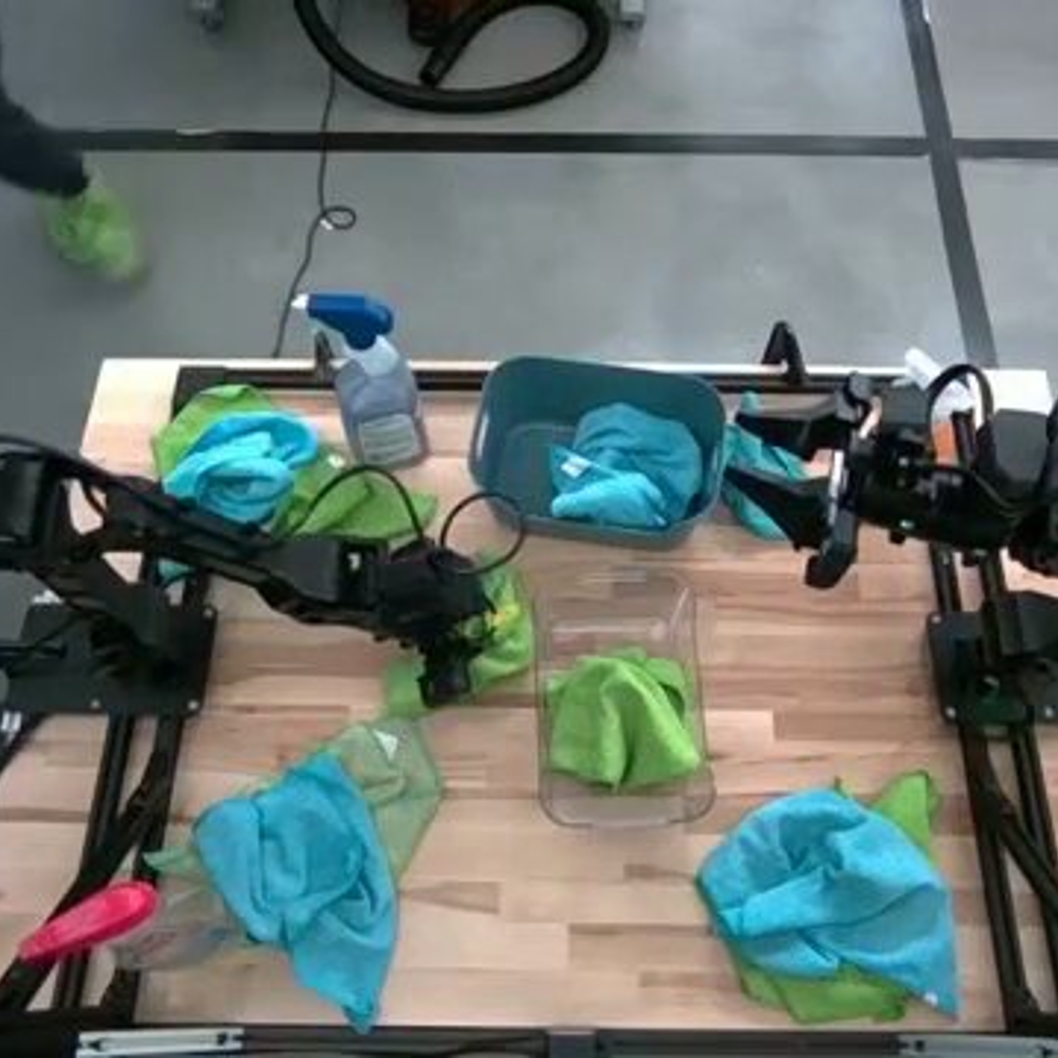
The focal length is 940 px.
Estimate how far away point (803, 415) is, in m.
0.709
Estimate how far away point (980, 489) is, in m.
0.633
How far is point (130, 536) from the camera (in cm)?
69.3
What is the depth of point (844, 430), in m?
0.721
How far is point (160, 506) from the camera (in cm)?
70.9
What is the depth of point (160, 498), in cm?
71.2
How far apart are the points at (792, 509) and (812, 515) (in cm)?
3.2
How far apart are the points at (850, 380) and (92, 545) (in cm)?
57.9
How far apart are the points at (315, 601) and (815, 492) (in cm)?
43.4
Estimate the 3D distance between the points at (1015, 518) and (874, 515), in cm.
9.3
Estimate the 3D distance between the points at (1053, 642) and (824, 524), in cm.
37.5
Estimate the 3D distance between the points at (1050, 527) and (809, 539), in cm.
16.2
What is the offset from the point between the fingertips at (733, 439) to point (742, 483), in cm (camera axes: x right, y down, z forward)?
0.3, 3.4, -1.8
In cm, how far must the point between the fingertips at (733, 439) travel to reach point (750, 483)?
4.2
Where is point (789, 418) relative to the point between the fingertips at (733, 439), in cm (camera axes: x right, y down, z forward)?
4.4, -1.6, 0.9
